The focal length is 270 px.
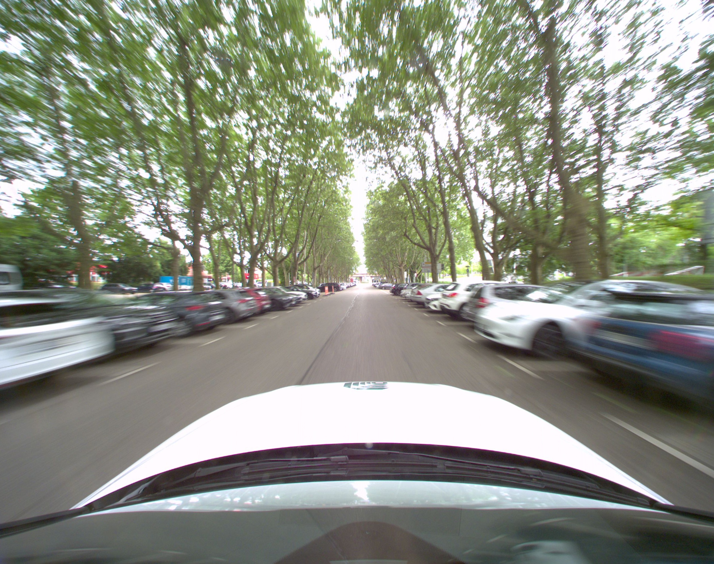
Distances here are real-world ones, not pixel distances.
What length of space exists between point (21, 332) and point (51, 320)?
1.47 ft

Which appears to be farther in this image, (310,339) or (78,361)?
(310,339)

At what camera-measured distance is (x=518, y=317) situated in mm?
5428

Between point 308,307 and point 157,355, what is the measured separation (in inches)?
450

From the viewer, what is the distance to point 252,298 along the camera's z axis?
455 inches

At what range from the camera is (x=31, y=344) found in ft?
11.9

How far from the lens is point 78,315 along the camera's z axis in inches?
169

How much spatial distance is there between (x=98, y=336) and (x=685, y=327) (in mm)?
8433

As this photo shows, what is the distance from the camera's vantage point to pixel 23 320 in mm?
3620

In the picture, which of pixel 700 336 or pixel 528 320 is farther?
pixel 528 320

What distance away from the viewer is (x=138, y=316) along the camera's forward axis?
5.88 metres

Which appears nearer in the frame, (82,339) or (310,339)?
(82,339)

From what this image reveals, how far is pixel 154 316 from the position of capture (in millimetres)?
6326

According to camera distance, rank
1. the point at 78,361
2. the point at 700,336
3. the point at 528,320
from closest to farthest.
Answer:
the point at 700,336
the point at 78,361
the point at 528,320

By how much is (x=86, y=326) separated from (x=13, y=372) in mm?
1052

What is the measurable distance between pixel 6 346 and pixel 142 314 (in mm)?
2606

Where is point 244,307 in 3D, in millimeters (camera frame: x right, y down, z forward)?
(-4778, 1101, 10893)

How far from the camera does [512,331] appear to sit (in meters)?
5.53

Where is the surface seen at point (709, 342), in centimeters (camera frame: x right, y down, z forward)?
(392, 69, 302)

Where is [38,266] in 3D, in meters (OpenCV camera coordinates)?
(-34.96, -1.49, 28.87)

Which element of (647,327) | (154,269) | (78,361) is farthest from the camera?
(154,269)

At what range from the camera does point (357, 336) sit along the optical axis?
7.24 m

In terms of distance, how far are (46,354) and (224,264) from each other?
71021 millimetres
